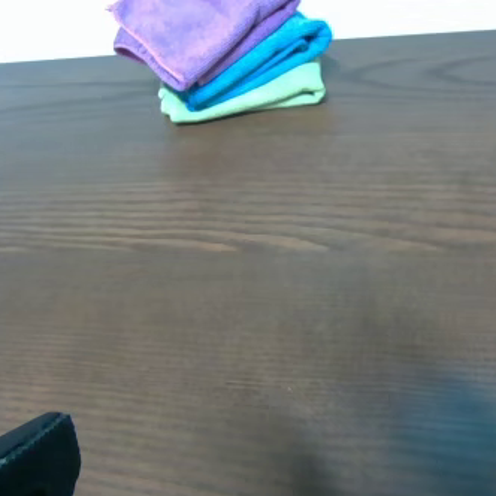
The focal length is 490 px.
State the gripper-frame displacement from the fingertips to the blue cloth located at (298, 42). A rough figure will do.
right by 1 mm / up by 64 mm / forward by 420 mm
